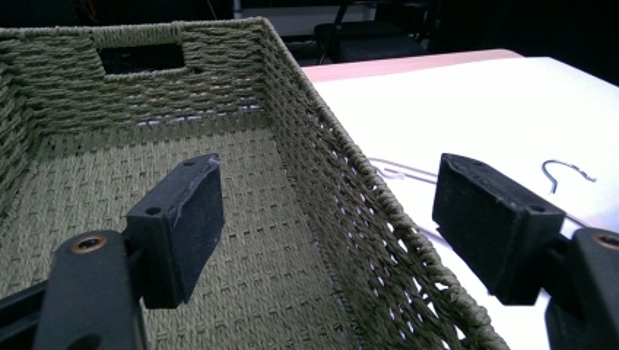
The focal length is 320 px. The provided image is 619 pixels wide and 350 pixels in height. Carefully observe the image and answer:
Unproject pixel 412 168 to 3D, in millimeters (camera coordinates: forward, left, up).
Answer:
(357, -116, 8)

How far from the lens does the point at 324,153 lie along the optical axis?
22.0 centimetres

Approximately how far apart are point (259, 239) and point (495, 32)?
3.790 ft

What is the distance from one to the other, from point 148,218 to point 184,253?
0.54 inches

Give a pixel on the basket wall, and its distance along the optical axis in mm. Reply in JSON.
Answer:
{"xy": [343, 190], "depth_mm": 200}

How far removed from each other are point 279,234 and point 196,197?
0.632 feet

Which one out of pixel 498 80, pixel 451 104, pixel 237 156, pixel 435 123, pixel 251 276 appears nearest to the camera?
pixel 251 276

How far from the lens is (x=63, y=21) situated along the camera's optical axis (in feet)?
4.500

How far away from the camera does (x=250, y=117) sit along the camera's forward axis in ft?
1.310

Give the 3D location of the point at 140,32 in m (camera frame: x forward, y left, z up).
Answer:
(0.313, 0.168, 0.142)

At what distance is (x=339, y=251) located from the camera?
225 millimetres

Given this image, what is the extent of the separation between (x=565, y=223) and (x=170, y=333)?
36.4cm

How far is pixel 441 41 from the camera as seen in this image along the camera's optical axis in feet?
4.045

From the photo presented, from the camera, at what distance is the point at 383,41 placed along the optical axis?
117.2 centimetres

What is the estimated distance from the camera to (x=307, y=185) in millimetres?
273

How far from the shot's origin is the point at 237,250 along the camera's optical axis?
0.848 feet

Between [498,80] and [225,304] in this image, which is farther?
[498,80]
